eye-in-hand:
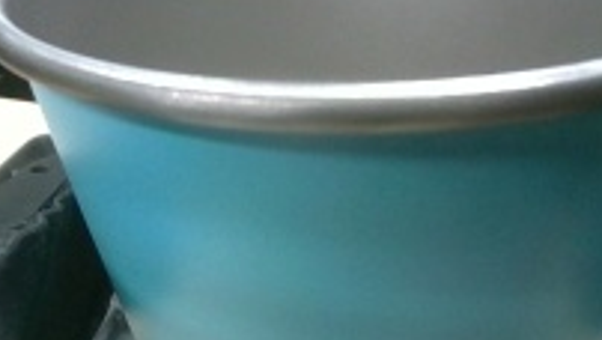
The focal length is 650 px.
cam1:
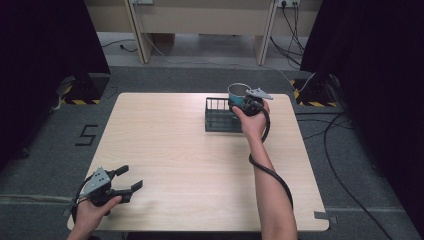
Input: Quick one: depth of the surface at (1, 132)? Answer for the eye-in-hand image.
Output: approx. 38.8 cm
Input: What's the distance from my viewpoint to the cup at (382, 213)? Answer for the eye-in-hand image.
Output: approx. 4.9 cm
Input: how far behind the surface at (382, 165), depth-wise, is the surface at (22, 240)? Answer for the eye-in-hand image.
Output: approx. 2.4 cm
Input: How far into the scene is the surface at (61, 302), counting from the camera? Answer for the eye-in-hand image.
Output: approx. 7.8 cm
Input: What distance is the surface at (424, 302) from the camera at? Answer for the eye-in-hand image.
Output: approx. 5.5 cm
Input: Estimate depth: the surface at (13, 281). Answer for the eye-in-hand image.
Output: approx. 6.9 cm
